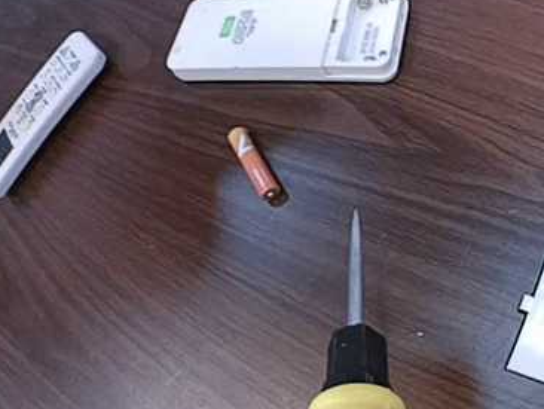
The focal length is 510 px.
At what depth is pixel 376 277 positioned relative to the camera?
0.216m

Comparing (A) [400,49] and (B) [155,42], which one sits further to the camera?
(B) [155,42]

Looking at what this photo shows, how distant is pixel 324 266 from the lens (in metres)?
0.228

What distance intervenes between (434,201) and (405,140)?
0.112 ft

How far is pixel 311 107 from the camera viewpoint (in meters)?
0.258

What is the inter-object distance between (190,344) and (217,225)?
2.44 inches

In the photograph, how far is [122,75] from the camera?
0.333 meters

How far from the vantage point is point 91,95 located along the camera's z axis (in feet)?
1.117

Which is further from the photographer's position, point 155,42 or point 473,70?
point 155,42

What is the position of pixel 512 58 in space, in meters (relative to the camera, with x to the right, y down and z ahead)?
(0.116, -0.072, 0.220)

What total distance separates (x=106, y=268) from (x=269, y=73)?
14.4 centimetres

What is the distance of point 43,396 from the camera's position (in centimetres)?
27.7

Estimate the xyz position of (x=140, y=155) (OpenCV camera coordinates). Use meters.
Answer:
(-0.080, -0.029, 0.299)

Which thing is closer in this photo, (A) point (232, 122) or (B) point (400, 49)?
(B) point (400, 49)

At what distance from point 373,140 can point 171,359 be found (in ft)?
0.489

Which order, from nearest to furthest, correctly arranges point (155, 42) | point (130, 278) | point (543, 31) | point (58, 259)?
1. point (543, 31)
2. point (130, 278)
3. point (58, 259)
4. point (155, 42)

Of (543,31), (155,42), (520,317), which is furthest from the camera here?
(155,42)

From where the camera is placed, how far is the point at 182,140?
28.8cm

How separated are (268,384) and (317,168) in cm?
10.5

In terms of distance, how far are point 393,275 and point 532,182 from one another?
0.245 ft

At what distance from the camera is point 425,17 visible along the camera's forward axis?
9.76 inches

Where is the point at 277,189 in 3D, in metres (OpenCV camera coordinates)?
(0.003, -0.007, 0.244)

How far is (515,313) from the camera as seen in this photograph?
0.186m
